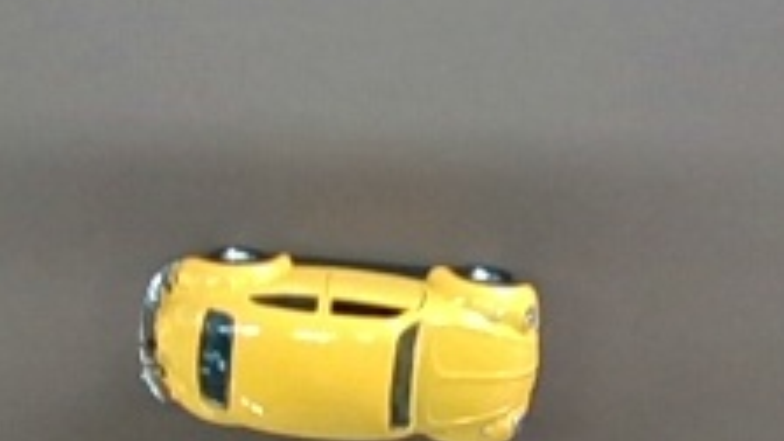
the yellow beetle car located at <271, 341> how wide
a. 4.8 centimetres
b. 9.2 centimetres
a. 4.8 centimetres
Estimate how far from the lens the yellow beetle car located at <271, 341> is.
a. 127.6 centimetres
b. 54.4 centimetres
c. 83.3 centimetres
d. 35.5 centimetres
d. 35.5 centimetres
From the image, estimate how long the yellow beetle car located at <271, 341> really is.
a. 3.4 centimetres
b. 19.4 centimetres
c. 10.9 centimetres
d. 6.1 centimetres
c. 10.9 centimetres
